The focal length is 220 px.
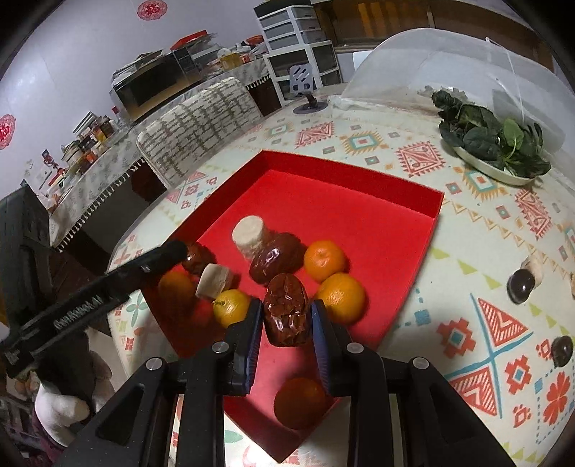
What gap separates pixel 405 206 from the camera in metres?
0.19

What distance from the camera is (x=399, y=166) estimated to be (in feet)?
0.78

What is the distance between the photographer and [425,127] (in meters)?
0.28

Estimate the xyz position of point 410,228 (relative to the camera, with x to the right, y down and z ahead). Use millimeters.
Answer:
(118, -18, 181)

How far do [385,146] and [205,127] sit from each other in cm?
52.6

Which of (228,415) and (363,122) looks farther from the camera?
(363,122)

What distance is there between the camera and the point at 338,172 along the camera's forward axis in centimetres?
22.6

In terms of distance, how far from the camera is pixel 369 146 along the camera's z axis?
281 mm

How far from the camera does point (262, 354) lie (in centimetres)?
15.7

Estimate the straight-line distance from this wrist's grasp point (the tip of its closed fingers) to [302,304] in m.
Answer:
0.02

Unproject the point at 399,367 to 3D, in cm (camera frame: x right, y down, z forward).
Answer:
(4.5, 4.6, 6.7)

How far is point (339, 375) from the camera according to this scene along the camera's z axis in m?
0.07

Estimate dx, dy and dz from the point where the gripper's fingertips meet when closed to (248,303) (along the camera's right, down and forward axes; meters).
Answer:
(-0.029, 0.006, 0.035)

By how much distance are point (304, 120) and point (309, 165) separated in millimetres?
220

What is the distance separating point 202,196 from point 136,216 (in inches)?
57.69

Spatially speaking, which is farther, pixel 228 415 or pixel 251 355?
pixel 228 415

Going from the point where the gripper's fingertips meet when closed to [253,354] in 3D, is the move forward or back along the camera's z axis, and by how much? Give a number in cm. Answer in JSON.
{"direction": "back", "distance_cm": 4.7}

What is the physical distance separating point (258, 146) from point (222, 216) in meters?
0.18

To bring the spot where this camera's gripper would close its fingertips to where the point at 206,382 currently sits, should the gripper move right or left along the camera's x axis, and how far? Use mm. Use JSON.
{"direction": "left", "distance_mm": 26}

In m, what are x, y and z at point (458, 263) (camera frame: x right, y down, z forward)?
(0.152, 0.014, 0.149)

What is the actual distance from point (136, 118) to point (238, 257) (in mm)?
1202

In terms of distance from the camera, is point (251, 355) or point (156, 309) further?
point (156, 309)

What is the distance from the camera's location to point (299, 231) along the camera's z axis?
0.22 meters

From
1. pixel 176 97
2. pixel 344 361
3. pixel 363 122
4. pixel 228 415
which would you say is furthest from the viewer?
pixel 176 97

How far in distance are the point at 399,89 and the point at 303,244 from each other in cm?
40.3

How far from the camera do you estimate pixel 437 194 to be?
0.513 feet

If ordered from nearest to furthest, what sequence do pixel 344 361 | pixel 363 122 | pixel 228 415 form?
1. pixel 344 361
2. pixel 228 415
3. pixel 363 122
